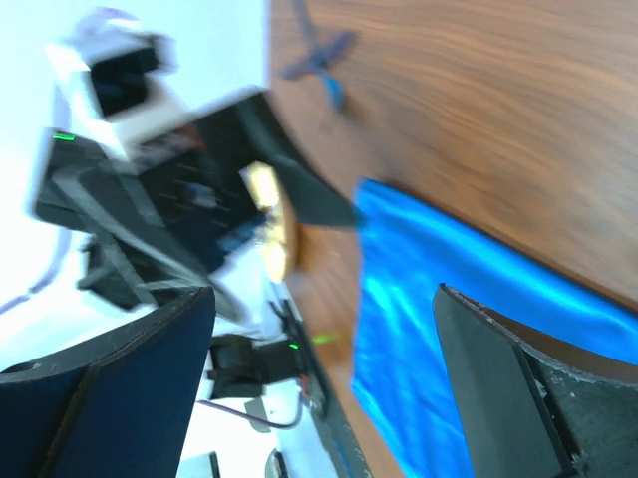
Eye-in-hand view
### Looking at this photo, would you say pixel (219, 253) is nearer to the camera than pixel (48, 396)? Reply YES or NO.
NO

### Give me the range from the camera to pixel (235, 126). Answer in inches. Leave out the unit.
10.6

### How far is pixel (530, 218) from where the picture was taken? Answer in inches. Leave out the unit.
7.3

### Let me know whether pixel (201, 318) is farther from the camera than 7.5 inches. Reply YES or NO.
NO

### what is distance of pixel (315, 172) to the camera
Answer in inches. Leave out the unit.
10.2

### Distance between pixel (48, 396) and pixel (219, 253) please
Answer in inches. Leave out the unit.
8.4

### How far from the camera would you say pixel (568, 346) is? Answer in inches. Leave out the unit.
3.4

